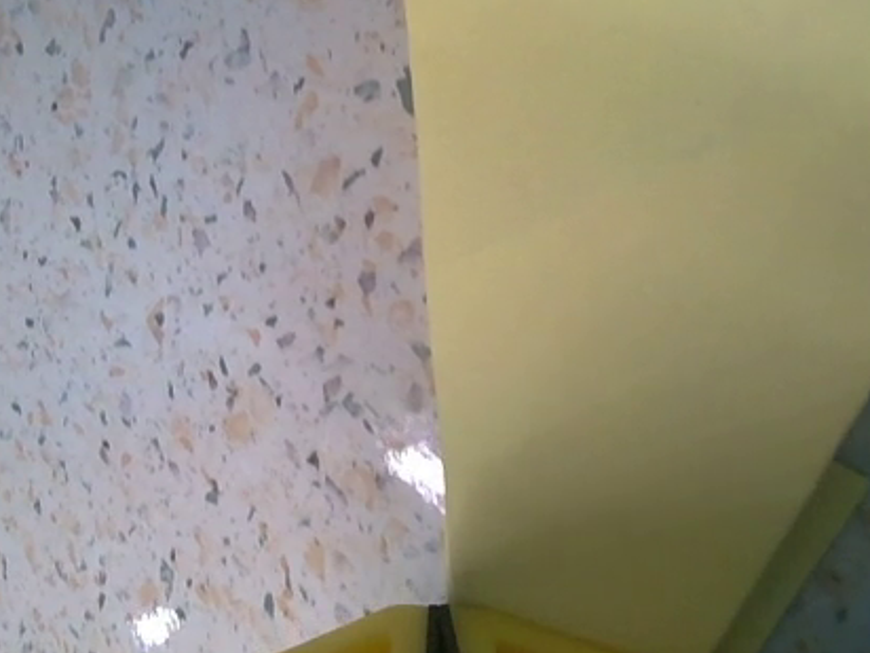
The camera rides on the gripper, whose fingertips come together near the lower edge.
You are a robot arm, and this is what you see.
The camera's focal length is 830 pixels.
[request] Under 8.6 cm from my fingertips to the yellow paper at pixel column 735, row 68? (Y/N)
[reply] Y
